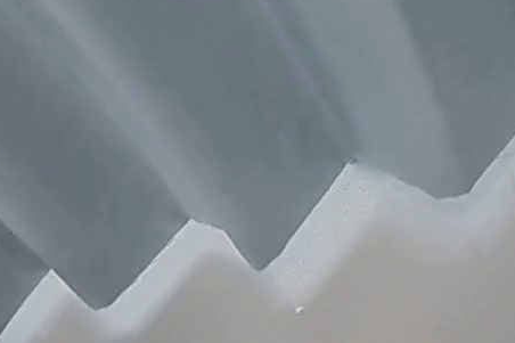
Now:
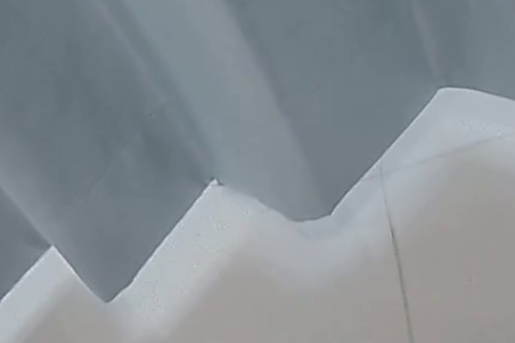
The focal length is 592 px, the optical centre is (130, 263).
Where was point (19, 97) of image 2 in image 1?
[192, 85]
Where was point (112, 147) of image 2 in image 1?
[267, 130]
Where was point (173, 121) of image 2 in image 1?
[319, 106]
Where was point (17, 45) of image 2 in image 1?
[190, 37]
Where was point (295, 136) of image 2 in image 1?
[442, 123]
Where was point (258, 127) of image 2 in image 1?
[411, 115]
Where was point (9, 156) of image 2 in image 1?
[181, 138]
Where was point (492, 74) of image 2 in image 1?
out of view
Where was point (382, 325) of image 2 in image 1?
out of view
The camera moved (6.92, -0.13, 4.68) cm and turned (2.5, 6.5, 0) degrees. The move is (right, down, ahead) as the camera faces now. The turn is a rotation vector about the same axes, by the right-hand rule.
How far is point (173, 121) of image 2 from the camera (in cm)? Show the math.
Match in image 1: (319, 106)
Lens distortion: too large to triangulate
Depth ≈ 44.0 cm
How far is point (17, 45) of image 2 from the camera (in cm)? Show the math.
Match in image 1: (190, 37)
Lens distortion: too large to triangulate
Depth ≈ 36.6 cm
